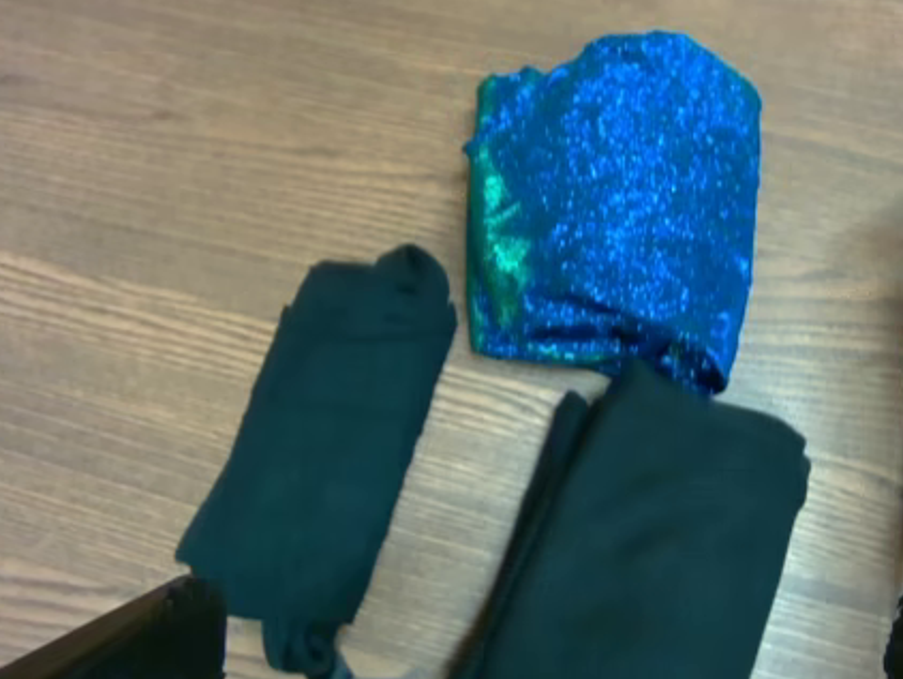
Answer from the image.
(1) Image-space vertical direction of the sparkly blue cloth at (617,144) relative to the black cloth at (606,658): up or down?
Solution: Up
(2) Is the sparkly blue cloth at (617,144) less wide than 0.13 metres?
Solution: No
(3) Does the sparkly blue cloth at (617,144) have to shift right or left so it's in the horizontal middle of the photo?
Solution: Left
